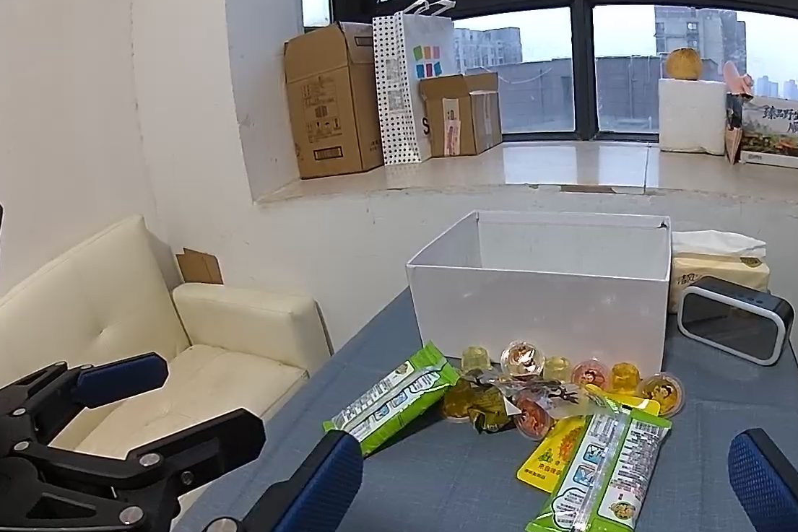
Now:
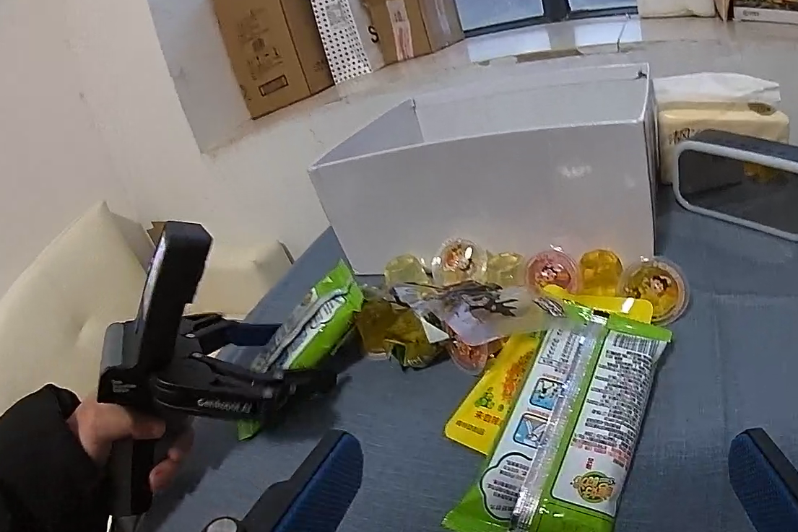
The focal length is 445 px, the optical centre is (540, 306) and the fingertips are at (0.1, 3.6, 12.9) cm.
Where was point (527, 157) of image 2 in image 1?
[578, 290]
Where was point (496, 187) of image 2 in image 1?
[557, 309]
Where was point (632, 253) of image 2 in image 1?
[647, 367]
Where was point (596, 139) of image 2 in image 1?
[634, 288]
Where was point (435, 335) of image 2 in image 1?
[512, 410]
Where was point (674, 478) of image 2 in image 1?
[669, 512]
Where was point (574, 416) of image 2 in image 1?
[611, 469]
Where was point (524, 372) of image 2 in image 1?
[576, 440]
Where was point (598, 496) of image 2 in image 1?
[625, 515]
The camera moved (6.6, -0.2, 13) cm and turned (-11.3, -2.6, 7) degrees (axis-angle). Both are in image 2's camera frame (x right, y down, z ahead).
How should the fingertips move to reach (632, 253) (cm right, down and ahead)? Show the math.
In image 1: (647, 367)
Lens distortion: too large to triangulate
Depth by eye ~ 32.5 cm
Right of the camera ~ 6.9 cm
Down from the camera ~ -4.0 cm
Offset = (right, down, depth) - fingertips = (6.9, -4.0, 32.5) - (0.1, 3.6, 12.9) = (6.8, -7.6, 19.6) cm
Between the fingers? no
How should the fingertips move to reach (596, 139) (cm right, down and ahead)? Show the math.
In image 1: (634, 288)
Lens distortion: small
With the camera's turn undone = (634, 288) rotated by (11.3, 2.6, -7) degrees = (650, 184)
Parallax in x = 650 - 596 = 54 px
Pixels from centre = 650 - 540 = 110 px
Depth = (focal length * move right - pixels from centre * move ahead) / parallax = (445 * 6.6 - 110 * 13) / 54 = (2937 - 1430) / 54 = 1507 / 54 = 27.9 cm
Right of the camera ~ 3.7 cm
Down from the camera ~ -11.1 cm
Offset = (right, down, depth) - fingertips = (3.7, -11.1, 27.9) - (0.1, 3.6, 12.9) = (3.6, -14.7, 15.0) cm
Between the fingers? no
